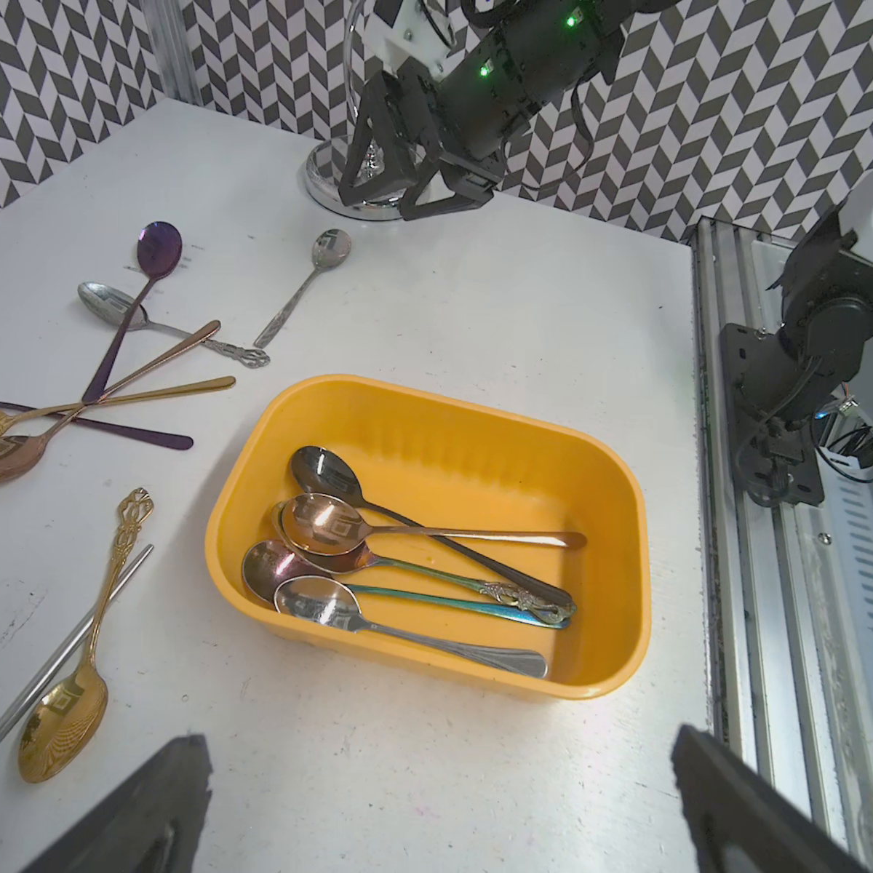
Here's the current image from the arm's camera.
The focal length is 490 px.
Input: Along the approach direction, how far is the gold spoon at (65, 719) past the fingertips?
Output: approximately 107 millimeters
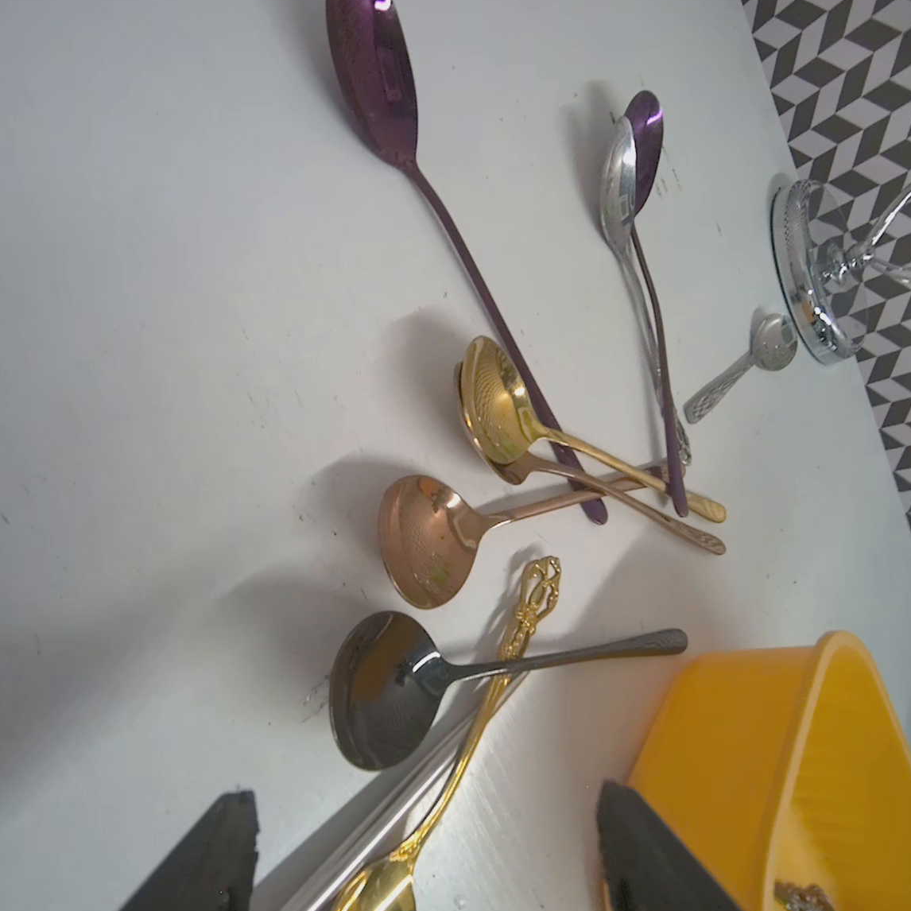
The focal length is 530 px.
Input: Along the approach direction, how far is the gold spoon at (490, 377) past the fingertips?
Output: approximately 132 millimeters
